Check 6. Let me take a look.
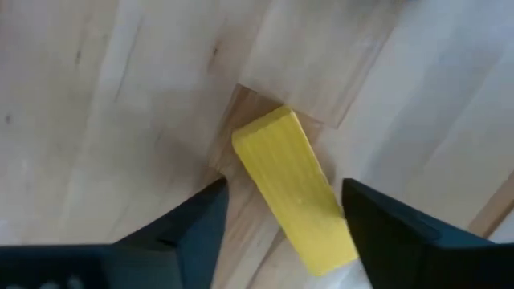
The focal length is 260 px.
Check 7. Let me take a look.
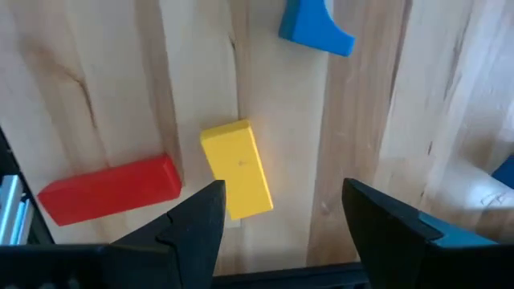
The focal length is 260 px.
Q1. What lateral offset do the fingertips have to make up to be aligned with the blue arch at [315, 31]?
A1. right: 1.4cm

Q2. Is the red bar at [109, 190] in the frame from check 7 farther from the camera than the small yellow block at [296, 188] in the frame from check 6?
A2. yes

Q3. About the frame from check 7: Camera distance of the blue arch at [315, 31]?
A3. 12.3cm

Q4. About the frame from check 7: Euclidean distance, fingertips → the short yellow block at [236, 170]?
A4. 5.4cm

